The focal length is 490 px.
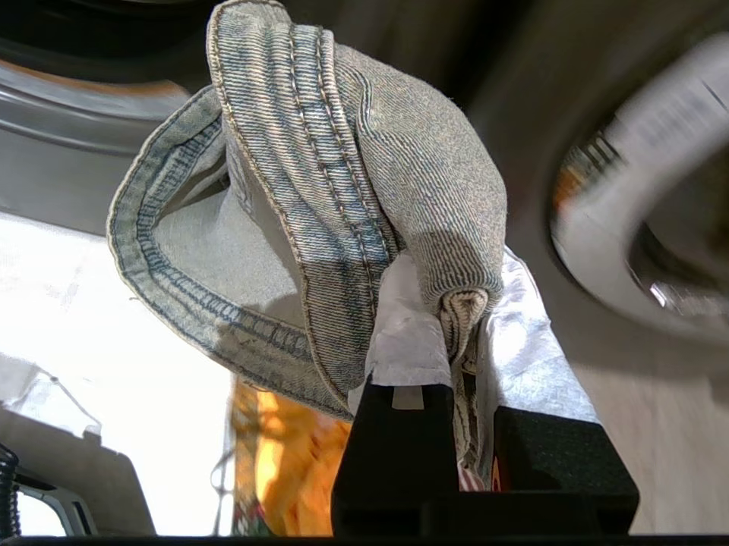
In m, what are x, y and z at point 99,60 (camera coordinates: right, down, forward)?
(-0.272, -0.220, 0.532)

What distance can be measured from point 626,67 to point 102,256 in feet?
2.651

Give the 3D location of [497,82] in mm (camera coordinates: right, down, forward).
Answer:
(111, -160, 400)

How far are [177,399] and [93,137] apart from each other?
0.405 m

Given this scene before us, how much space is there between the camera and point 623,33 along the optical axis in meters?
0.330

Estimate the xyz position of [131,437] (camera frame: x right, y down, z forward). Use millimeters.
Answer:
(-342, 243, 758)

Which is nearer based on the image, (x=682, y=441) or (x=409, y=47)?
(x=409, y=47)

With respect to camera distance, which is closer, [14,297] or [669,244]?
[669,244]

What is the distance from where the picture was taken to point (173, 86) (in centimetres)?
53.5

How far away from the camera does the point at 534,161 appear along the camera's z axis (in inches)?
18.75

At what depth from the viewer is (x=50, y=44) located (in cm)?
54.0

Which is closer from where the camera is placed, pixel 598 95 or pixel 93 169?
pixel 598 95

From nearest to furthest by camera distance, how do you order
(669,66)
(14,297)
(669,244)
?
(669,66)
(669,244)
(14,297)

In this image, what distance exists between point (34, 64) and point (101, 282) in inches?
15.15

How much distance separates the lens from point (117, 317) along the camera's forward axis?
818mm

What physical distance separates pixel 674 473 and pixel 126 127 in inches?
41.35

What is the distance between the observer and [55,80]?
0.544 m

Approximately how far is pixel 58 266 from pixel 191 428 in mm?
340

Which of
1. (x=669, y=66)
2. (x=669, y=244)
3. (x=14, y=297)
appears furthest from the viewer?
(x=14, y=297)

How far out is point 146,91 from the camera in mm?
541

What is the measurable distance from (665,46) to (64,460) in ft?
2.857

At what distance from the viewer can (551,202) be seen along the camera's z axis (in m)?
0.535

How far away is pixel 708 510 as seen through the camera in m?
0.853
